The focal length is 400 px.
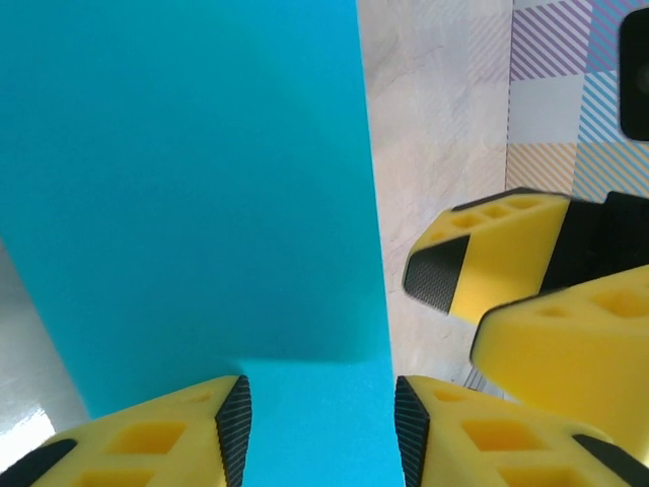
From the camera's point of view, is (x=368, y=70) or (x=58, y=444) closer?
(x=58, y=444)

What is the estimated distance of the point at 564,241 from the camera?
0.14 metres

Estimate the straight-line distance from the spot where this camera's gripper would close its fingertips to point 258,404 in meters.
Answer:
0.02

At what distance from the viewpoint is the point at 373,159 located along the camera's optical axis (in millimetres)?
243

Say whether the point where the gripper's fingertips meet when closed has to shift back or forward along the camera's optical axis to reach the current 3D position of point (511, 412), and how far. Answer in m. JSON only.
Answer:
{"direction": "back", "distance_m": 0.023}

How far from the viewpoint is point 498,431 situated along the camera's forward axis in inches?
2.74

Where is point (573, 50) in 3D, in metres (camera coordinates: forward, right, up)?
(0.509, 0.330, 0.252)

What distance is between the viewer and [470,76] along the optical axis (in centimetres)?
36.8

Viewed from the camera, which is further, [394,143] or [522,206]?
[394,143]

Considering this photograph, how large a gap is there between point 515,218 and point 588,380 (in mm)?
65

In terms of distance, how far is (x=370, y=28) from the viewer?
221mm

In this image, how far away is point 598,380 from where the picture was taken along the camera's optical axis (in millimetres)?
78

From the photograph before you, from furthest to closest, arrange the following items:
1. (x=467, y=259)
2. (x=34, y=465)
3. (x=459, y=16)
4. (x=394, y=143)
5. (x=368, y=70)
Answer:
1. (x=459, y=16)
2. (x=394, y=143)
3. (x=368, y=70)
4. (x=467, y=259)
5. (x=34, y=465)

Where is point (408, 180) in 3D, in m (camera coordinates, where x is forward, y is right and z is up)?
(0.288, 0.065, 0.047)

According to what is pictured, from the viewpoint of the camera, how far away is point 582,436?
0.06m

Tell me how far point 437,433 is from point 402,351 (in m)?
0.27

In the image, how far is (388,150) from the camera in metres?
0.26

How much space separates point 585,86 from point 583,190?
0.14 m

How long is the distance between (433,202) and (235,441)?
28.8 centimetres

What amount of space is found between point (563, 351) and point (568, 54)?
58.1 centimetres

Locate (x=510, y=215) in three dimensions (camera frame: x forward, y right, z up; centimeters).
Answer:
(13.6, 6.6, 1.0)

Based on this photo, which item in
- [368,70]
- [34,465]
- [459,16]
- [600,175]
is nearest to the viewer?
[34,465]

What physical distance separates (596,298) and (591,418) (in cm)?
2.5

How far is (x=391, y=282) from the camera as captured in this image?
11.29 inches

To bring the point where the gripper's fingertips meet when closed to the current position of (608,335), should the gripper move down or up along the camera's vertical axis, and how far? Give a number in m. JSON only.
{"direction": "up", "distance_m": 0.018}

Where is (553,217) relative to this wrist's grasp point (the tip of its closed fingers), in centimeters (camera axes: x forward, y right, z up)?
(4.3, 8.0, 4.5)
